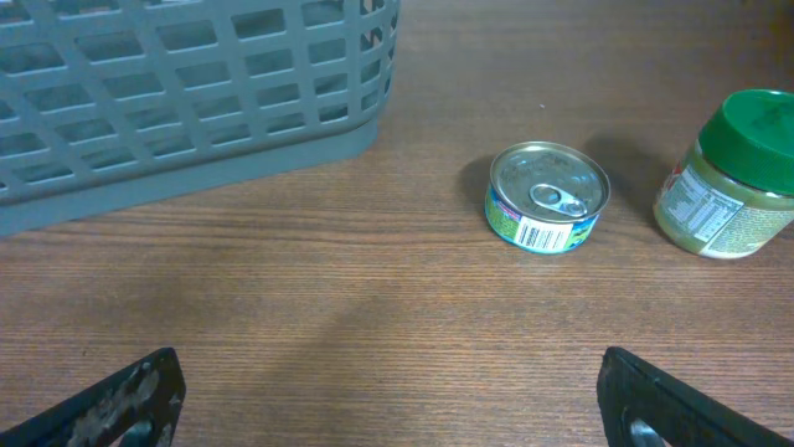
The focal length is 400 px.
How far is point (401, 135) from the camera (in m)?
0.346
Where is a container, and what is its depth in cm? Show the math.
Location: (723, 206)
Edge pixels: (723, 102), (723, 257)
Apparent span = 257 − 102 = 155 px
Real span ≈ 9.6 cm
Depth = focal length × real span / apparent span = 400 × 9.6 / 155 = 24.8 cm
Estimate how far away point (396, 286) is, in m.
0.250
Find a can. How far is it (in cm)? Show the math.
Location: (547, 198)
Edge pixels: (490, 170), (594, 222)
Apparent span = √((594 − 490)² + (222 − 170)²) = 116 px
Real span ≈ 7.2 cm
Depth = focal length × real span / apparent span = 400 × 7.2 / 116 = 24.8 cm
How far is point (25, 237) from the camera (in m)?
0.277
